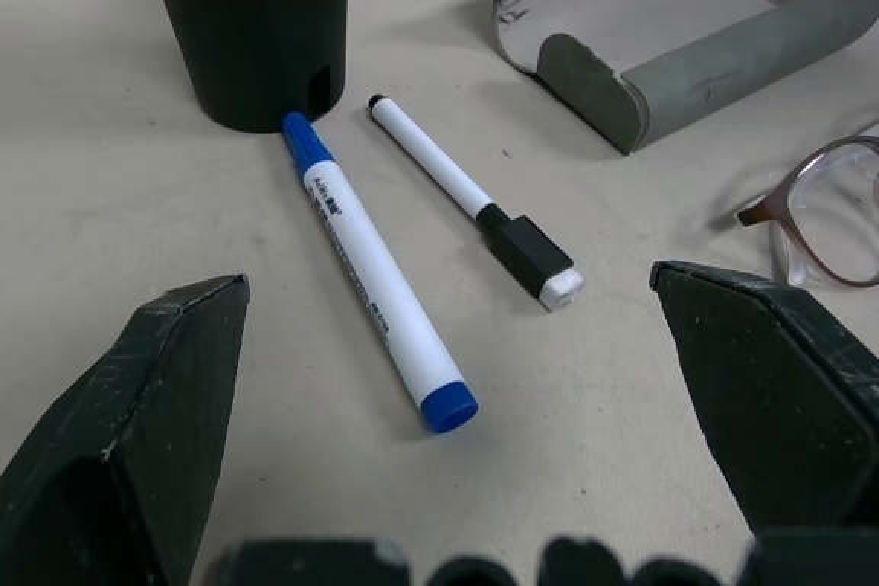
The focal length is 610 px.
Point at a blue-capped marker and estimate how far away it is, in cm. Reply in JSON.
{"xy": [376, 295], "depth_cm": 15.6}
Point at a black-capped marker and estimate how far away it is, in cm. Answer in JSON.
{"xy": [469, 202], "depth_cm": 18.4}
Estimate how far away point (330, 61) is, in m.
0.20
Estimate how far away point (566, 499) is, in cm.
13.4
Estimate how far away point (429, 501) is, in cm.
13.3
